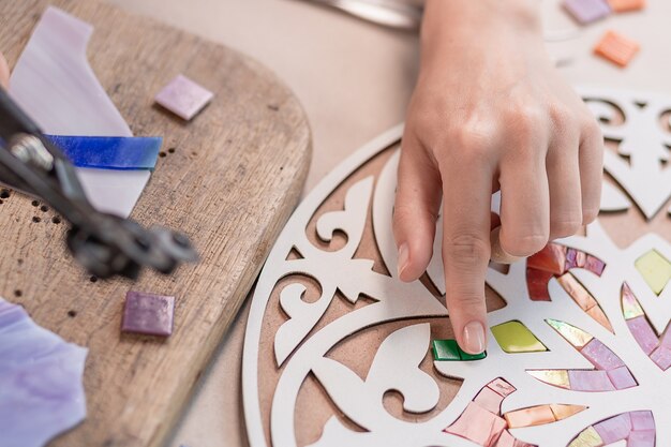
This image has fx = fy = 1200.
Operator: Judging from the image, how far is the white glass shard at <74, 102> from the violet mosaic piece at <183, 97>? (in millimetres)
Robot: 43 mm
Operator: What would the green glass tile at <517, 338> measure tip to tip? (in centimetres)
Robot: 2.2 cm
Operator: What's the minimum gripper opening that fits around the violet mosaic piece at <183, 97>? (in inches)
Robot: 0.6 in
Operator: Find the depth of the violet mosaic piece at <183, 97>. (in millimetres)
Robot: 480 mm
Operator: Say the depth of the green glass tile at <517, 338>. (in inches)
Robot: 17.5 in
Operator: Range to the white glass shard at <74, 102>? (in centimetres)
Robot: 47.3 cm
